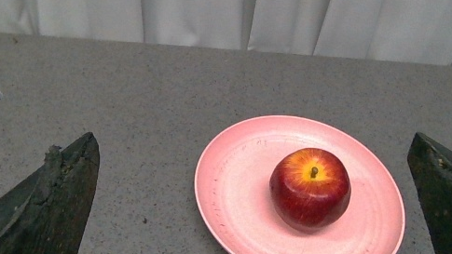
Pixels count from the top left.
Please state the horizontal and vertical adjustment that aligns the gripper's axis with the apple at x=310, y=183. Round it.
8 centimeters to the right, 20 centimeters down.
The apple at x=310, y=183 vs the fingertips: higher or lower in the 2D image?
Lower.
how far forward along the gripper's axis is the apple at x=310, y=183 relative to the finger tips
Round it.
18 centimeters.
